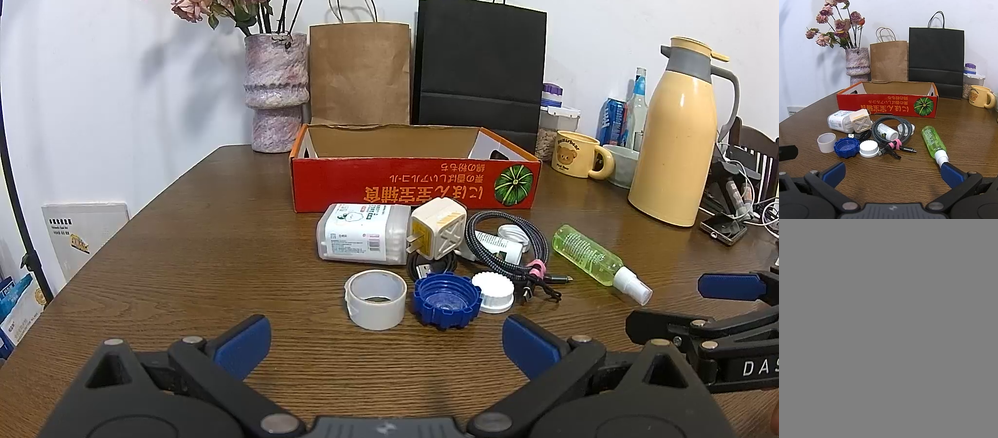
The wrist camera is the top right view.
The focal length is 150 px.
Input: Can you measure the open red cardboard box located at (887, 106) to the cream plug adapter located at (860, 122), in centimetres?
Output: About 14.9 centimetres.
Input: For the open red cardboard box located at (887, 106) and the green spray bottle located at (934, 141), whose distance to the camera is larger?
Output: The open red cardboard box.
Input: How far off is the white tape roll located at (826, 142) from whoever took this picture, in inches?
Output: About 11.3 inches.
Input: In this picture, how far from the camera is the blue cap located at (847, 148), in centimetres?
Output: About 29.4 centimetres.
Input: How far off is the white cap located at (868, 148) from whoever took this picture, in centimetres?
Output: About 28.4 centimetres.
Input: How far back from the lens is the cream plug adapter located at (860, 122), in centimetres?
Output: About 32.1 centimetres.
